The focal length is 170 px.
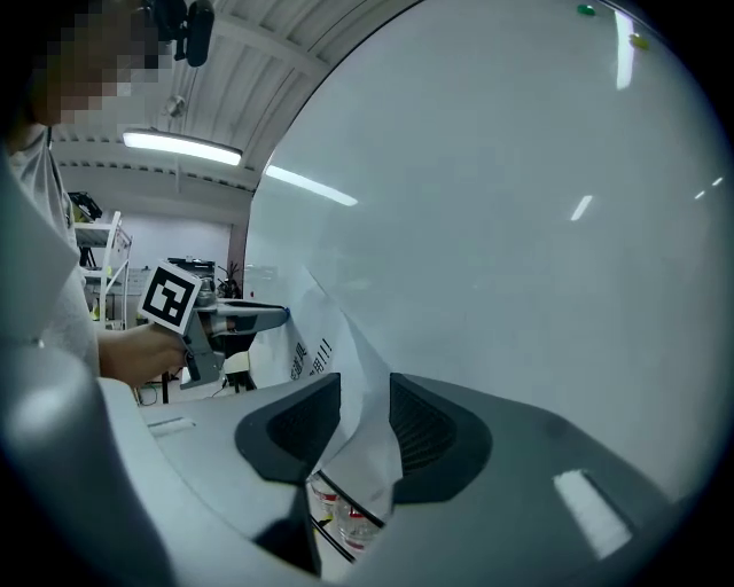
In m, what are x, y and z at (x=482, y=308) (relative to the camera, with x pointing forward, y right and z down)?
(0.079, 0.058, 0.010)

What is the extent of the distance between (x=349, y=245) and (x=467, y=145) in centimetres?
12.0

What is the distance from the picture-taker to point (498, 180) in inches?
2.80

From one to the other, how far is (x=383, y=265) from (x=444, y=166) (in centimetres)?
8.0

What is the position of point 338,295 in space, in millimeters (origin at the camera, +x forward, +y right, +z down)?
(163, -28, 5)

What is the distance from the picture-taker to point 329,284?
174mm

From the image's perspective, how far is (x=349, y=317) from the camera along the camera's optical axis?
151 millimetres

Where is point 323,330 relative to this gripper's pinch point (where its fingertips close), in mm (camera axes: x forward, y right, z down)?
(73, -41, -9)

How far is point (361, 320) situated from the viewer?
13.9cm

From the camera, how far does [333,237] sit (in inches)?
6.84

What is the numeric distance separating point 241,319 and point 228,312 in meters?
0.018

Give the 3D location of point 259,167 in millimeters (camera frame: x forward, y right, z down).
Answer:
(1597, -1284, -1447)

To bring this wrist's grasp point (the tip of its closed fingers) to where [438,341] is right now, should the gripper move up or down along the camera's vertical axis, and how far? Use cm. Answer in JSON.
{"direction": "up", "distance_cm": 2.3}

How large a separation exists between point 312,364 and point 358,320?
10.4 cm

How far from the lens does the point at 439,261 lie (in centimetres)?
9.6

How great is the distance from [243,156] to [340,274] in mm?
2302

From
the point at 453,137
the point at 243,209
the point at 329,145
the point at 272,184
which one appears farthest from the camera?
the point at 243,209

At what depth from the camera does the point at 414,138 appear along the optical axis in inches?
4.22

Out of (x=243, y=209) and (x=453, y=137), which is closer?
(x=453, y=137)

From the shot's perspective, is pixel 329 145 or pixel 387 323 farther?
pixel 329 145

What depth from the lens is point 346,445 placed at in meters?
0.150

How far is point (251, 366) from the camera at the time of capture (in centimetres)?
50.5

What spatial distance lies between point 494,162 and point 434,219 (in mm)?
50

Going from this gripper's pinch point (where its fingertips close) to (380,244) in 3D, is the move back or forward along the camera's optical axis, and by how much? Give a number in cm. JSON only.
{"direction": "forward", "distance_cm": 2.2}

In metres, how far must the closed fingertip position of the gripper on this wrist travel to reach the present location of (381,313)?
0.044

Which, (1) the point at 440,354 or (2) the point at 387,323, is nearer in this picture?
(1) the point at 440,354

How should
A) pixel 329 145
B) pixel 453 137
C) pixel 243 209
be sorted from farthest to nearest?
pixel 243 209
pixel 329 145
pixel 453 137
